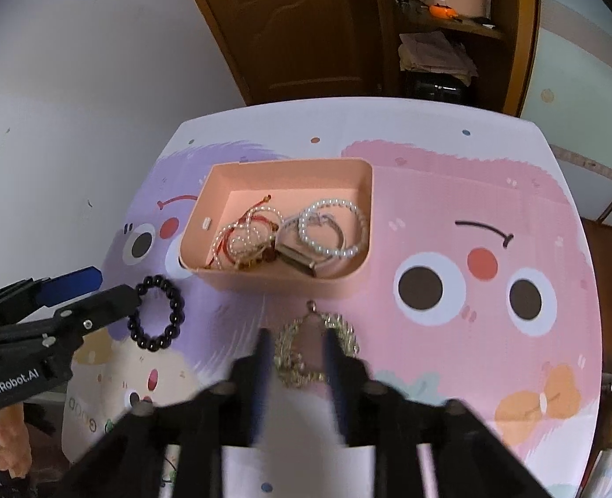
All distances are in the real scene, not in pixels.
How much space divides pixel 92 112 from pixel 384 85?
4.388 feet

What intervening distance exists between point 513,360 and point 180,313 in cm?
32.3

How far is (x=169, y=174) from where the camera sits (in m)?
0.387

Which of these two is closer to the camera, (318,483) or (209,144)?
(318,483)

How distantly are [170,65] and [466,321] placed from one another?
4.329ft

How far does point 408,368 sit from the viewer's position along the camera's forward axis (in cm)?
19.1

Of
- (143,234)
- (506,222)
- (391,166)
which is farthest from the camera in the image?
(143,234)

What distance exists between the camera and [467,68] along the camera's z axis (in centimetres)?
71.2

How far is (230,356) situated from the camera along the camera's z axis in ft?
0.742

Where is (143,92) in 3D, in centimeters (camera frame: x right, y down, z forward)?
(-62.3, -62.6, 78.2)

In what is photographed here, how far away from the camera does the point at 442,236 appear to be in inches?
9.41

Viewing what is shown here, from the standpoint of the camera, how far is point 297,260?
230 millimetres

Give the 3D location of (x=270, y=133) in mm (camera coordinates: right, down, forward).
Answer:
(-51, -171, 372)

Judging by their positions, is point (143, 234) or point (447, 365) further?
point (143, 234)

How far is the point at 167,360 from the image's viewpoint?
0.236 metres

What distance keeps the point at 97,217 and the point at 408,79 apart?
126.6 cm

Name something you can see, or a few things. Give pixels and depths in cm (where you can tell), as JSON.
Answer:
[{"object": "pink tray", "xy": [364, 192]}, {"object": "cartoon-face cloth", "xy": [472, 271], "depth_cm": 21.5}, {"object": "black bead bracelet", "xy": [157, 312]}]

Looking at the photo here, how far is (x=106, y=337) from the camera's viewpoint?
10.50 inches
